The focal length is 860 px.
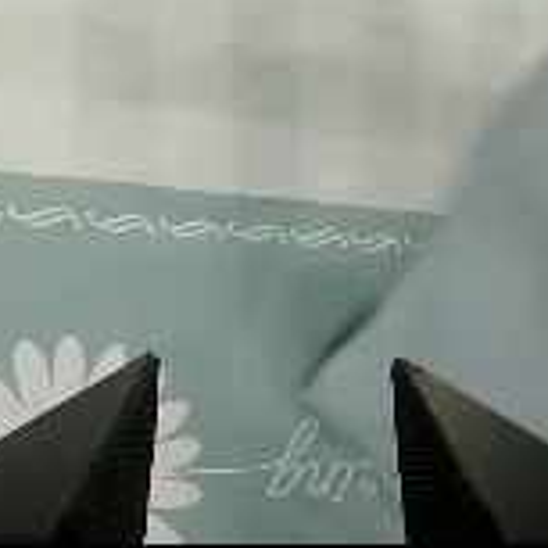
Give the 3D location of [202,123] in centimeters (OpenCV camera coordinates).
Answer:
(-3.5, -7.3, 41.7)

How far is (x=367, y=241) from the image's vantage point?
1.477 ft

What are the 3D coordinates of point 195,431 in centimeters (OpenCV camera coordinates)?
(-3.6, 7.2, 39.6)

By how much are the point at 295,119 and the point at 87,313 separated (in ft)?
0.480

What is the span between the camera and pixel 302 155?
1.443 feet

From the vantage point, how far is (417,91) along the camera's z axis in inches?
18.76

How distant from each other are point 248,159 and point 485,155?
0.491ft

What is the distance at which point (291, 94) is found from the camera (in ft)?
1.448

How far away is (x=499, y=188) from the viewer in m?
0.494

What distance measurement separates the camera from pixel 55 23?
392 millimetres

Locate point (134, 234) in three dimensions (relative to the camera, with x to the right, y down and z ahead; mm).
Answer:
(-64, -18, 396)

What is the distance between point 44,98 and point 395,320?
0.678 ft

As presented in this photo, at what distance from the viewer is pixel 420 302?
1.508 ft

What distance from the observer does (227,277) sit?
0.413 metres

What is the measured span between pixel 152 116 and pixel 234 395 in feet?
0.451

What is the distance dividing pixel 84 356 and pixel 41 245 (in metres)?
0.052

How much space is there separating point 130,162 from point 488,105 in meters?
0.221

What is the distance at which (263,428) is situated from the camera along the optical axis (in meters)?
0.411
